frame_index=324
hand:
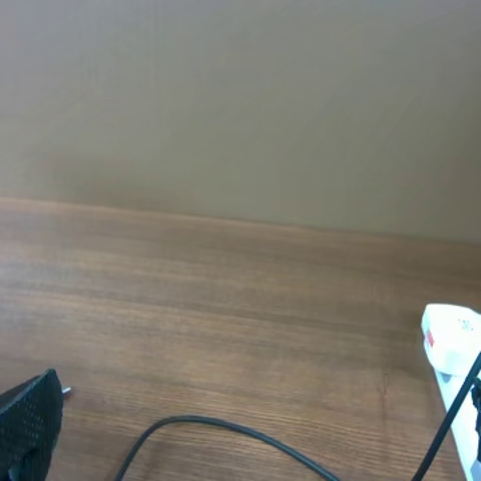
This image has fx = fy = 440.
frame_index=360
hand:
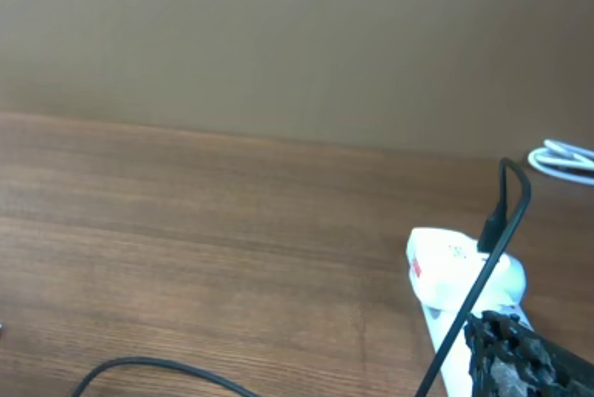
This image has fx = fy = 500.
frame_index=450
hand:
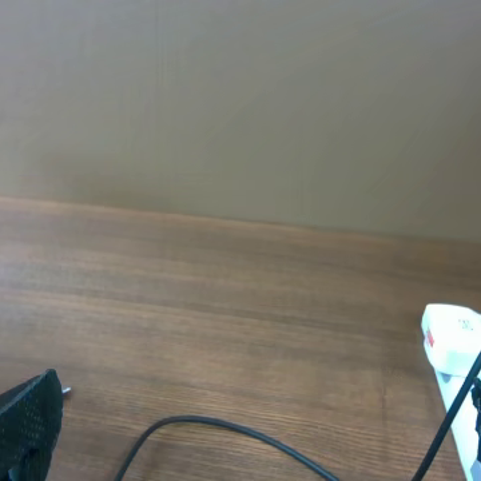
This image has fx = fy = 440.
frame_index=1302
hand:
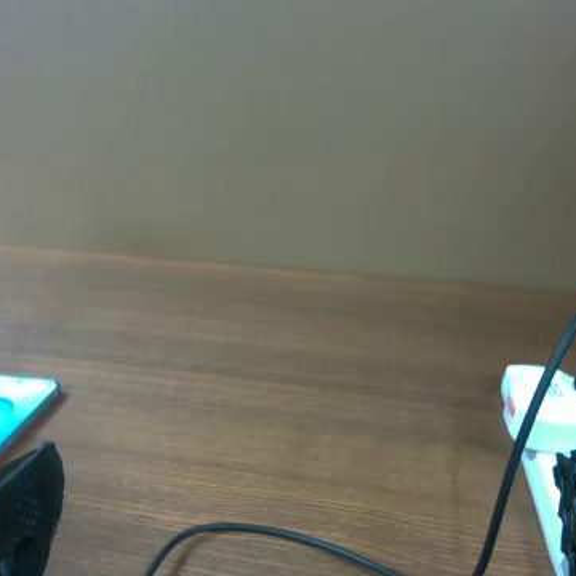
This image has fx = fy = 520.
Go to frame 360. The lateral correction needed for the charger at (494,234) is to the right.
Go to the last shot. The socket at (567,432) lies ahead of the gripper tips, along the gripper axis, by 7.2 inches.
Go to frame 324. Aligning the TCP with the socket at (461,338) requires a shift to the right.
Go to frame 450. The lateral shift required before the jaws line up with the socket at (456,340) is 5.6 inches to the right.
